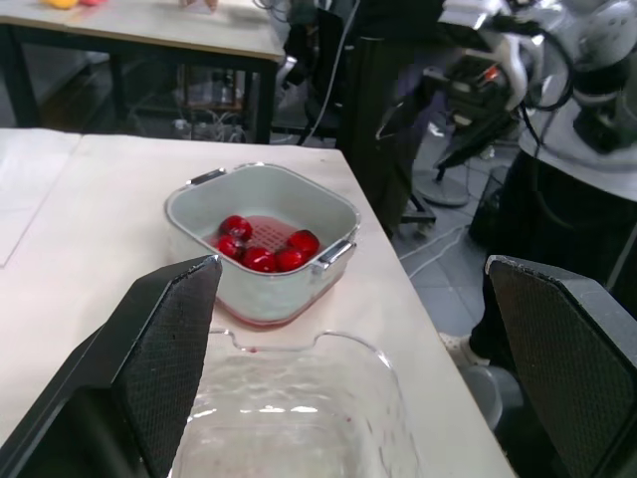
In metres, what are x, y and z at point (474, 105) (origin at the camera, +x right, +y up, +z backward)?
(0.139, 0.121, -0.348)

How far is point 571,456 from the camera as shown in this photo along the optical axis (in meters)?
0.07

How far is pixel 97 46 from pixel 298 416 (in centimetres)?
111.6

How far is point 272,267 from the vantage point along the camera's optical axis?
36.6 cm

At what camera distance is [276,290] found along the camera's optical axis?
0.30 meters

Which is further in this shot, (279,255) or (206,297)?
(279,255)

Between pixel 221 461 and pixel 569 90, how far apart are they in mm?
429

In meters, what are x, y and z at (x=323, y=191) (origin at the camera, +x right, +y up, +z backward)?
(0.006, 0.050, -0.405)

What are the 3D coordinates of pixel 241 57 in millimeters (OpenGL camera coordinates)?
(-213, 506, -1078)

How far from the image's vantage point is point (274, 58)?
1.09 metres

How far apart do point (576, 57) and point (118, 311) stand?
41.4cm

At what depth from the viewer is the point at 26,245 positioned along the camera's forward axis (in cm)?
37.4

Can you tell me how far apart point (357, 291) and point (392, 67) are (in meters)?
0.66

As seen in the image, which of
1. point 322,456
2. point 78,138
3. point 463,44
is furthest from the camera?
point 78,138

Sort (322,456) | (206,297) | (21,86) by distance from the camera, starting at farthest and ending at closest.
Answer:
(21,86) → (322,456) → (206,297)

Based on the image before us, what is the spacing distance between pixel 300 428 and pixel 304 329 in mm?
90

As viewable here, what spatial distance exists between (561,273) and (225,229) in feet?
1.14

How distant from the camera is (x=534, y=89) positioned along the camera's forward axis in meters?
0.35

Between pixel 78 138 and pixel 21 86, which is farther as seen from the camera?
pixel 21 86

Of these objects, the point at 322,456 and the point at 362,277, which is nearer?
the point at 322,456

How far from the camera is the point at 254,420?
274 millimetres

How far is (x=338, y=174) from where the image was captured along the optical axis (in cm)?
61.2

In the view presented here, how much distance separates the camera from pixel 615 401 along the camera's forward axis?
61 millimetres
